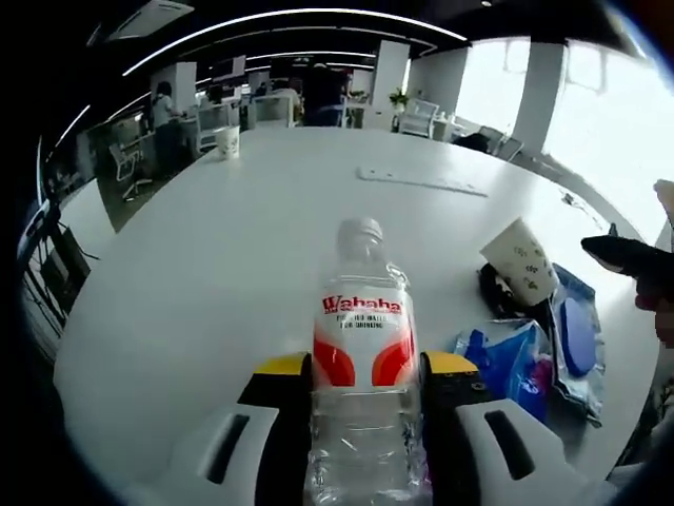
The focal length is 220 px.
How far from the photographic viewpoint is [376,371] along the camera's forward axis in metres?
0.080

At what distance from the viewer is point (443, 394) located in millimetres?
67

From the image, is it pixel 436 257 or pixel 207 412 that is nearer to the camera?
pixel 207 412

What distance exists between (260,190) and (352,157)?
0.826 ft

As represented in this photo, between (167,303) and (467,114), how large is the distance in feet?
14.405

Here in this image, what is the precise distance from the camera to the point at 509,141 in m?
1.577

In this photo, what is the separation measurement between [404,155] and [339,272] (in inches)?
22.09

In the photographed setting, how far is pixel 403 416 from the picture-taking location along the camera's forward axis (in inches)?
2.84

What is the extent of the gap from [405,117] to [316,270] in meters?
3.166

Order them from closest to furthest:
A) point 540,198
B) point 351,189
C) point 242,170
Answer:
point 351,189 < point 242,170 < point 540,198

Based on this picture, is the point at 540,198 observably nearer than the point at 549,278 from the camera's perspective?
No

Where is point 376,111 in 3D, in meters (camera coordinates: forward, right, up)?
(2.507, 0.252, 1.989)

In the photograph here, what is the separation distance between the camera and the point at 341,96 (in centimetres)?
200.9

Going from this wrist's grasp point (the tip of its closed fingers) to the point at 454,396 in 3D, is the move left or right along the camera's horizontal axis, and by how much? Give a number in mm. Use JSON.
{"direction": "right", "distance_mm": 38}

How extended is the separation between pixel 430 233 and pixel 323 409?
248 mm

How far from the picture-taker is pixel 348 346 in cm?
8.5

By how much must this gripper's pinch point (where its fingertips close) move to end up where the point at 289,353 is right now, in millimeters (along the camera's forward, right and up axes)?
(21, -47, -17)

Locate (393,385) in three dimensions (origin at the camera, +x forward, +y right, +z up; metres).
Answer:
(0.078, 0.014, -0.050)

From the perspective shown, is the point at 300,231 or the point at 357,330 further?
the point at 300,231

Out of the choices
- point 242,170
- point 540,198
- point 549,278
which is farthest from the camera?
point 540,198

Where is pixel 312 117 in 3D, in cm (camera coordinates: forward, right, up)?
(209.1, -50.7, 158.6)

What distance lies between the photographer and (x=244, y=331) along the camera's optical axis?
0.497ft

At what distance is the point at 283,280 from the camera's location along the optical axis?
195 millimetres

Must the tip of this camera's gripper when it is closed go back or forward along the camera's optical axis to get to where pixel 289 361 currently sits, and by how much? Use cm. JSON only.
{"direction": "back", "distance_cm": 3.0}

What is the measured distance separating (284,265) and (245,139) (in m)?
0.687

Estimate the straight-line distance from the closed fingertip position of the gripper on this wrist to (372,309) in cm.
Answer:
4.3

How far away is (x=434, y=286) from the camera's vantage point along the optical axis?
0.210 metres
